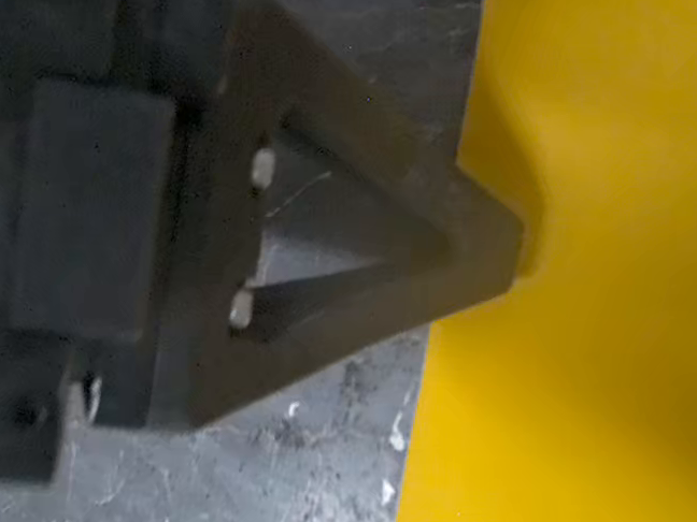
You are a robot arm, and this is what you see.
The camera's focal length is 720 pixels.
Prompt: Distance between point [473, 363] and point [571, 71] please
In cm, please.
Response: 5.8

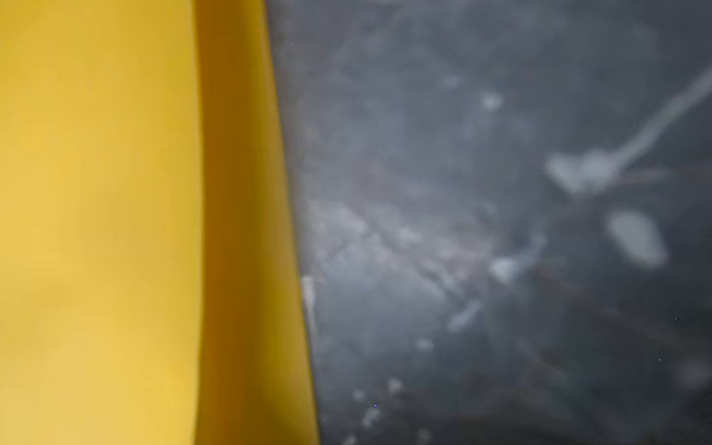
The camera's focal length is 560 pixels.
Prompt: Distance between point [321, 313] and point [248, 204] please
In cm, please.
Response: 1.5

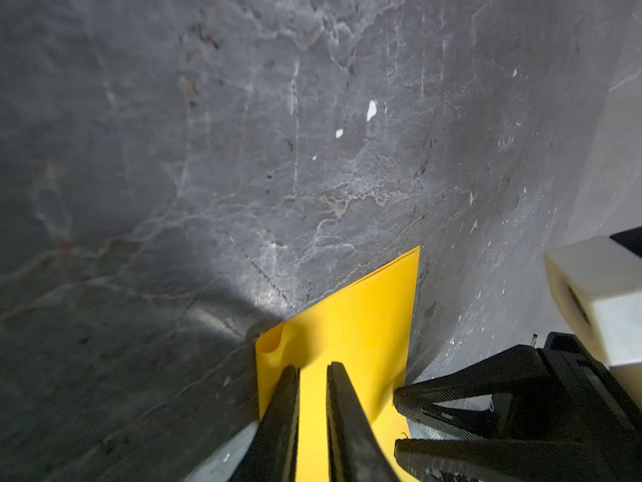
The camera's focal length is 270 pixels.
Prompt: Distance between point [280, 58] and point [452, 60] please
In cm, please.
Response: 8.9

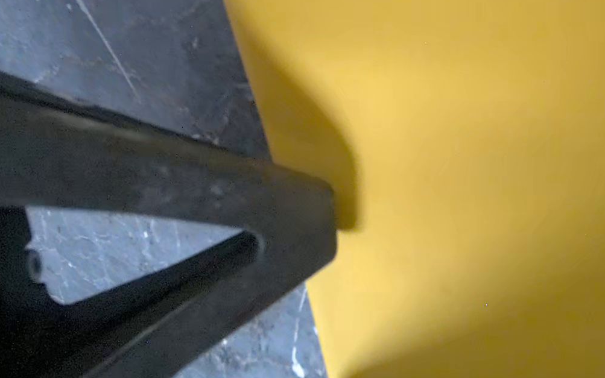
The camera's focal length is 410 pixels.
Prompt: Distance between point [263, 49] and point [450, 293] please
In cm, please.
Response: 5.6

